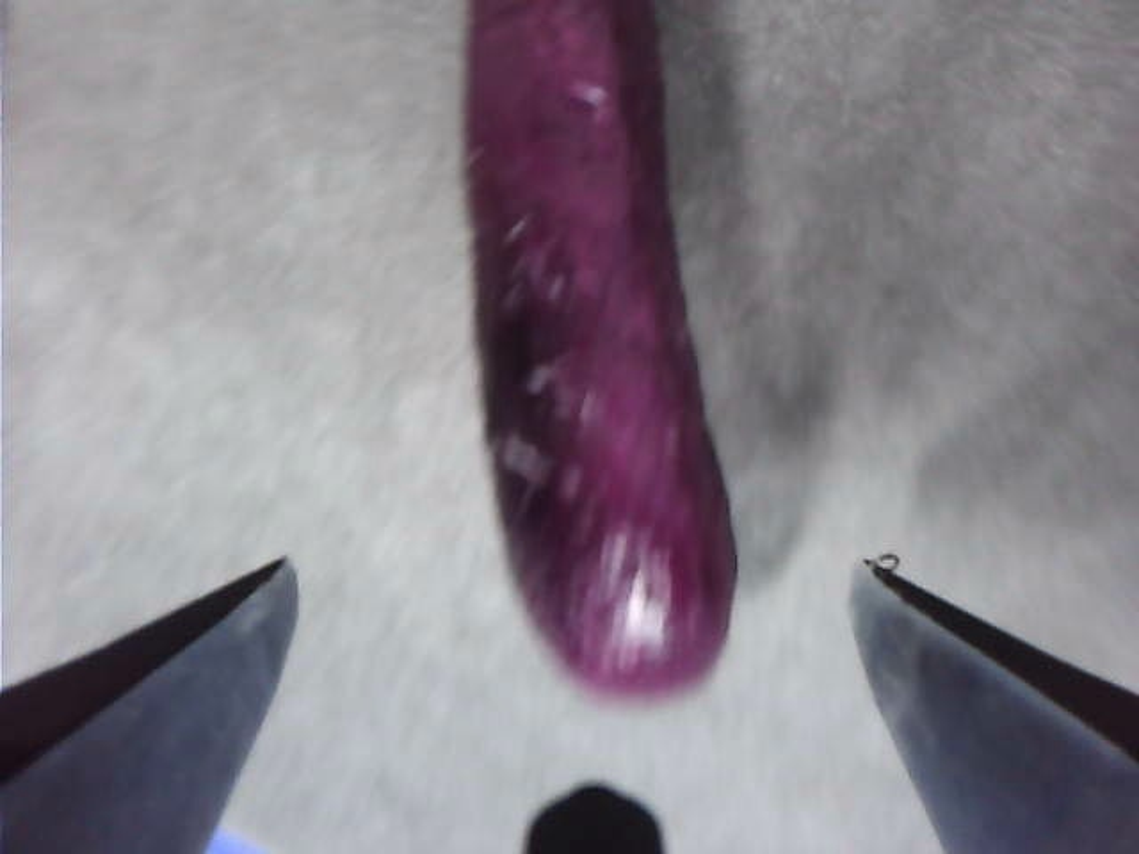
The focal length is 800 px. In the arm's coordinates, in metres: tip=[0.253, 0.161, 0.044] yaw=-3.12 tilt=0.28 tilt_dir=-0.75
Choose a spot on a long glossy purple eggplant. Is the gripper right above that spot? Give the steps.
Long glossy purple eggplant: pixel (607, 470)
Where the gripper would land: (583, 579)
Offset right in the image ≈ 0.004 m
Offset up in the image ≈ 0.020 m
Image right, in the arm's axes = (cos(yaw), sin(yaw)) = (cos(-3.12), sin(-3.12)) = (-1.000, -0.022)
Image up, in the arm's axes = (-sin(yaw), cos(yaw)) = (0.022, -1.000)
Move = offset right · image right + offset up · image up = 0.004 · (-1.000, -0.022) + 0.020 · (0.022, -1.000) = (-0.004, -0.020) m
Goal = tip + move = (0.253, 0.161) + (-0.004, -0.020) = (0.249, 0.141) m
Distance to move = √((-0.004)² + (-0.020)²) = 0.02040 m
Lined up (within 0.02 m)? 0.02040 ≥ 0.02, so no
